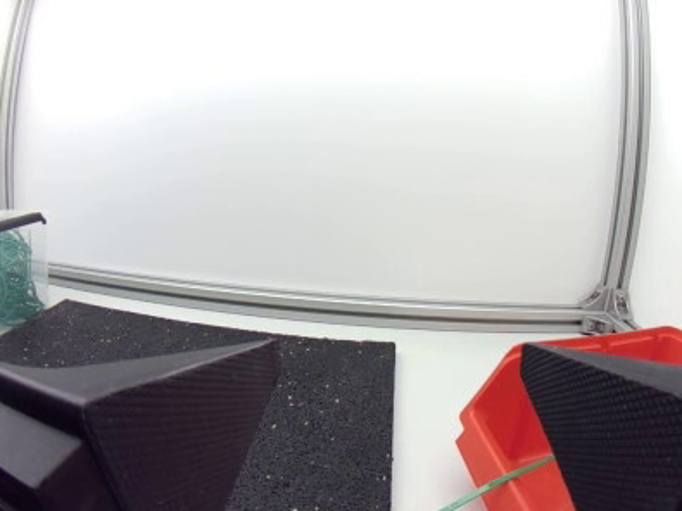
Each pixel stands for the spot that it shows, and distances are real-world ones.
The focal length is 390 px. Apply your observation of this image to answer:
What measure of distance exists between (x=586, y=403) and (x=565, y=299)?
2.077 ft

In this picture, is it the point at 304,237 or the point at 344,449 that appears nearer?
the point at 344,449

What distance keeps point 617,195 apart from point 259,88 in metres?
0.615

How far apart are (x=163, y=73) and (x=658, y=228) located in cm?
86.9

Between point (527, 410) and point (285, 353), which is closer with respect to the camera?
point (527, 410)

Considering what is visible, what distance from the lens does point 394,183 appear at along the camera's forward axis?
599mm

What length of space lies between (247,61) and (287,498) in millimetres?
608

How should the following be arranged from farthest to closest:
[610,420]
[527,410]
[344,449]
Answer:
[344,449] → [527,410] → [610,420]

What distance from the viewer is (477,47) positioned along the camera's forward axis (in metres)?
0.523

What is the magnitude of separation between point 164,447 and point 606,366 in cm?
8.2

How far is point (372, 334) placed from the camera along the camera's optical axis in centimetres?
58.7

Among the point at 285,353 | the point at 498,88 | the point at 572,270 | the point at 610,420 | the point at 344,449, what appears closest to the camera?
the point at 610,420

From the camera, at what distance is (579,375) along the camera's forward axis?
66 mm

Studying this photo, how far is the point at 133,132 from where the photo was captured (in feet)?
2.115

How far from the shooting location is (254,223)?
64.9 centimetres

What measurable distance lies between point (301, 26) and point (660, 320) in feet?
2.366

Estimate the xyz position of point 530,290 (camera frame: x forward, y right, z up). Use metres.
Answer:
(0.604, 0.317, -0.061)

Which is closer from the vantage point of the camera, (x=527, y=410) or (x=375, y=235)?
(x=527, y=410)

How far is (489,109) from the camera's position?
54.6 cm

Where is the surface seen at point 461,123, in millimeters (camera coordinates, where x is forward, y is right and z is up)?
(559, 181, 204)

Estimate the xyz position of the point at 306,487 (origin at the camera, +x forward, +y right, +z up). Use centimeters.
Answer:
(27.0, -3.4, -18.1)

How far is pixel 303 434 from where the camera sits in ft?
1.106

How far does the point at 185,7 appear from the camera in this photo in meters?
0.572
